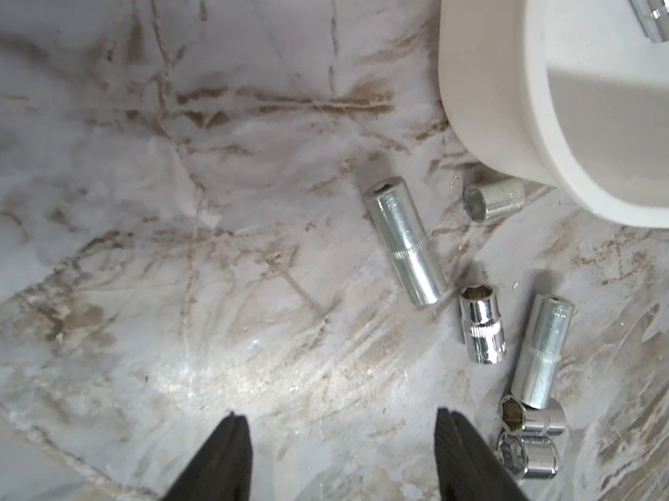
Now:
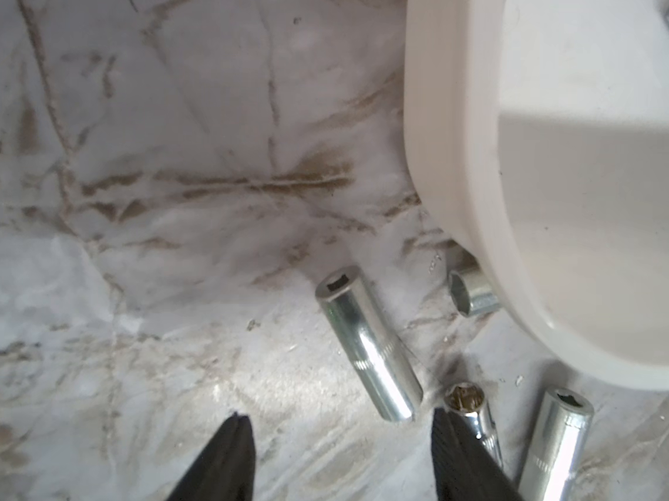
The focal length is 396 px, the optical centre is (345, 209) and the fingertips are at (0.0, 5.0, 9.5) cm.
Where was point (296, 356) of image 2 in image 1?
[343, 256]
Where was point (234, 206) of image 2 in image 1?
[300, 122]
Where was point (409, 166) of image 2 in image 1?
[441, 96]
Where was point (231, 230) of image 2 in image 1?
[296, 143]
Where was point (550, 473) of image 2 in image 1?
[541, 357]
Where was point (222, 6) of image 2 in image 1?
out of view
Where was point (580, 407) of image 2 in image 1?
[564, 302]
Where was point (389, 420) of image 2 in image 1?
[417, 308]
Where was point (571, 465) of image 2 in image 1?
[558, 352]
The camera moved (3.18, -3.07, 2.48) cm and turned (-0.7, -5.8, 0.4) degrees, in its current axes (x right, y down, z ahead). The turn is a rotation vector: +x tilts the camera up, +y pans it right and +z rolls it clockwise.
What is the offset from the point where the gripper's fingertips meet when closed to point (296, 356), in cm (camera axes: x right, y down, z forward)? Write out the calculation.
Same point in image 1: (343, 256)
Lens distortion: small
With the camera's turn undone = (343, 256) rotated by (0.7, 5.8, -0.4) degrees = (383, 251)
Disparity in y = 251 − 356 = -105 px
Pixels from centre = 251 − 209 = 42 px
Depth = (focal length × move down − pixels from centre × move ahead) ÷ disparity = (396 × (-3.07) − 42 × 2.48) ÷ (-105) = (-1215.72 − 104.16) ÷ (-105) = -1319.88 ÷ (-105) = 12.6 cm
Right of the camera ≈ -1.5 cm
Down from the camera ≈ 4.4 cm
From the fingertips = (right, down, depth) − fingertips = (-1.5, 4.4, 12.6) − (0.0, 5.0, 9.5) = (-1.5, -0.6, 3.1) cm
Is that point where the fingertips would close? no
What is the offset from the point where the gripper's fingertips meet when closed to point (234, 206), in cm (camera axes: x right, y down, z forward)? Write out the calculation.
Same point in image 1: (300, 122)
Lens distortion: small
With the camera's turn undone = (300, 122) rotated by (0.7, 5.8, -0.4) degrees = (340, 118)
Disparity in x = 340 − 234 = 106 px
Pixels from centre = 340 − 345 = -5 px
Depth = (focal length × move right − pixels from centre × move ahead) ÷ disparity = (396 × 3.18 − (-5) × 2.48) ÷ 106 = (1259.28 − (-12.4)) ÷ 106 = 1271.68 ÷ 106 = 12.0 cm
Right of the camera = (x − centre x) × depth ÷ focal length = (234 − 345) × 12.0 ÷ 396 = -3.4 cm
Down from the camera = (y − centre y) × depth ÷ focal length = (206 − 209) × 12.0 ÷ 396 = -0.1 cm
From the fingertips = (right, down, depth) − fingertips = (-3.4, -0.1, 12.0) − (0.0, 5.0, 9.5) = (-3.4, -5.1, 2.5) cm
Is that point where the fingertips would close? no
